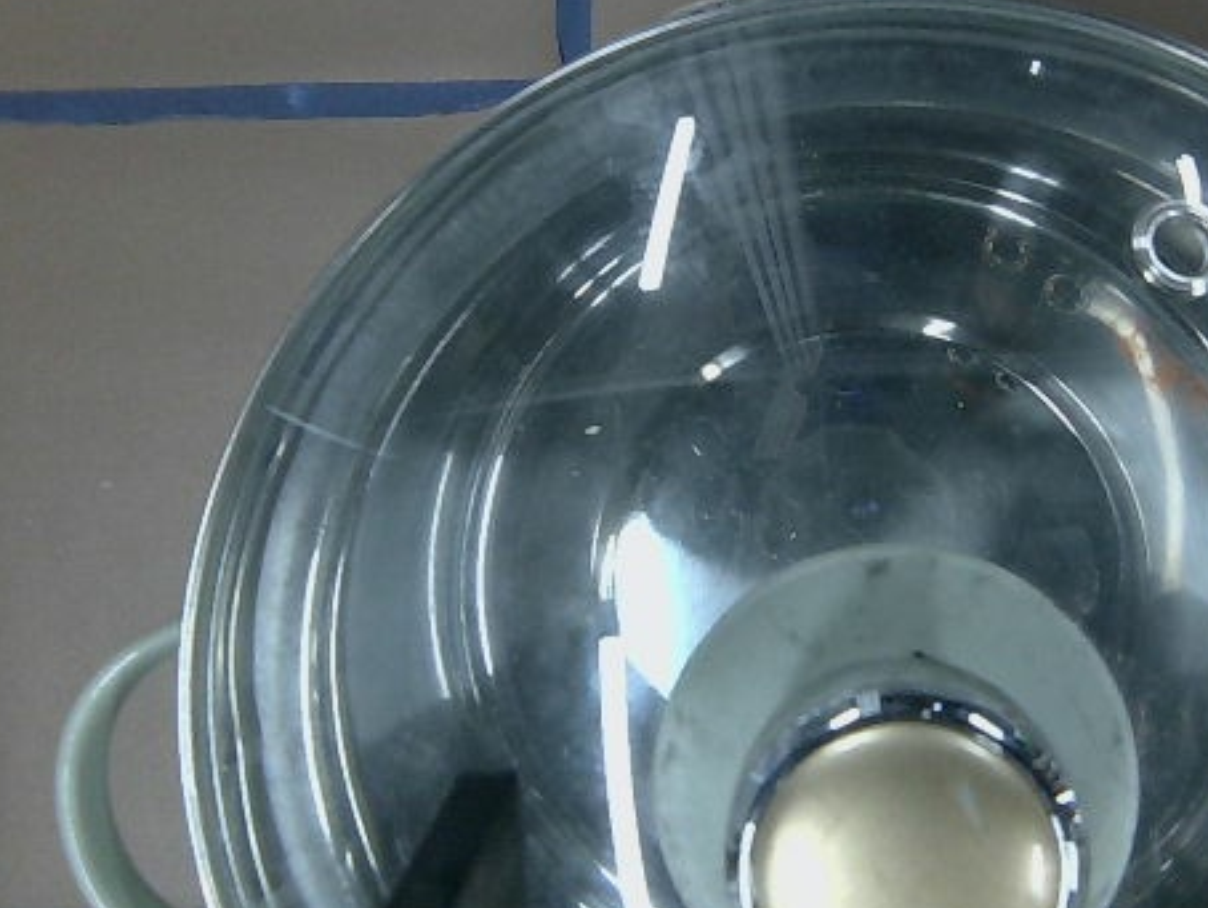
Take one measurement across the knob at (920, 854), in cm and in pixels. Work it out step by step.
Physical size ≈ 4.0 cm
Edges: (741, 854), (1068, 854)
Apparent size = 1068 - 741 = 327 px
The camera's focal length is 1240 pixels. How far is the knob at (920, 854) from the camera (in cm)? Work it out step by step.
Depth = focal length × physical size / apparent size = 1240 × 4.0 / 327 = 15.2 cm
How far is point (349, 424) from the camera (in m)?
0.217
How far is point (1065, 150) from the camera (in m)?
0.221
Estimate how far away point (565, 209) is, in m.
0.220
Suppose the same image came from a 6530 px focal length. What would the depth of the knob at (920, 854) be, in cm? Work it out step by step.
Depth = focal length × physical size / apparent size = 6530 × 4.0 / 327 = 79.9 cm
